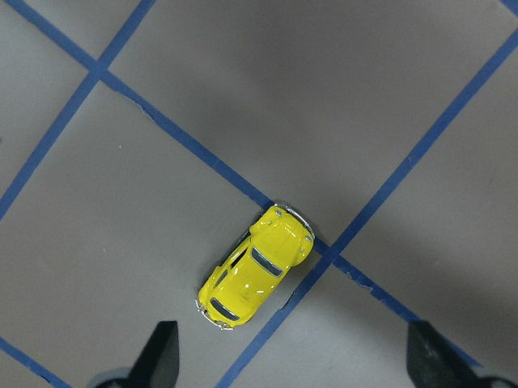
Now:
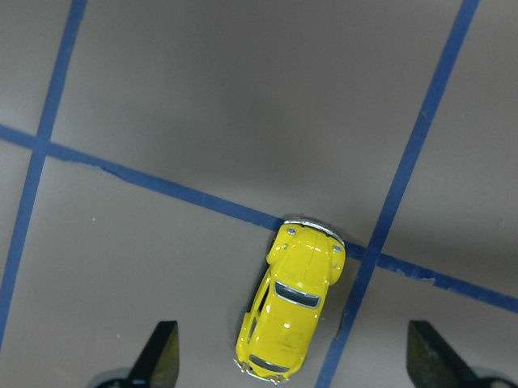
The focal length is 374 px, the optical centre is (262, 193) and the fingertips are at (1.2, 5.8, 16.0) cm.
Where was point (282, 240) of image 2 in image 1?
[268, 217]
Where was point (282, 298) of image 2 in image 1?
[255, 261]
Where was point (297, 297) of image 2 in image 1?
[266, 264]
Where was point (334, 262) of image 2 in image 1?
[303, 248]
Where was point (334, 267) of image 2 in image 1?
[301, 252]
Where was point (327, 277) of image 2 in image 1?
[293, 258]
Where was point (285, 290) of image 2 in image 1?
[258, 256]
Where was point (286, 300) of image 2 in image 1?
[257, 263]
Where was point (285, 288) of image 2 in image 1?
[258, 255]
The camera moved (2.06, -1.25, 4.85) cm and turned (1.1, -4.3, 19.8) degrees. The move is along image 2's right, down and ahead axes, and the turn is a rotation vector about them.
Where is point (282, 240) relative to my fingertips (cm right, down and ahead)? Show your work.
In image 1: (268, 217)
Lens distortion: small
With the camera's turn undone = (268, 217) rotated by (-1.1, 4.3, -19.8) degrees = (305, 216)
Parallax in y = 216 - 240 = -24 px
Pixels from centre = 216 - 193 = 23 px
Depth = (focal length * move down - pixels from centre * move ahead) / parallax = (374 * (-1.25) - 23 * 4.85) / (-24) = (-467.5 - 111.55) / (-24) = -579.05 / (-24) = 24.1 cm
Right of the camera = (x - centre x) * depth / focal length = (282 - 262) * 24.1 / 374 = 1.3 cm
Down from the camera = (y - centre y) * depth / focal length = (240 - 193) * 24.1 / 374 = 3.0 cm
Offset = (right, down, depth) - fingertips = (1.3, 3.0, 24.1) - (1.2, 5.8, 16.0) = (0.1, -2.8, 8.1) cm
Between the fingers? no
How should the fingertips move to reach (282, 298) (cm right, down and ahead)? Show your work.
In image 1: (255, 261)
Lens distortion: small
With the camera's turn undone = (255, 261) rotated by (-1.1, 4.3, -19.8) degrees = (307, 262)
Parallax in y = 262 - 298 = -36 px
Pixels from centre = 262 - 193 = 69 px
Depth = (focal length * move down - pixels from centre * move ahead) / parallax = (374 * (-1.25) - 69 * 4.85) / (-36) = (-467.5 - 334.65) / (-36) = -802.15 / (-36) = 22.3 cm
Right of the camera = (x - centre x) * depth / focal length = (282 - 262) * 22.3 / 374 = 1.2 cm
Down from the camera = (y - centre y) * depth / focal length = (298 - 193) * 22.3 / 374 = 6.3 cm
Offset = (right, down, depth) - fingertips = (1.2, 6.3, 22.3) - (1.2, 5.8, 16.0) = (0.0, 0.5, 6.3) cm
Between the fingers? no
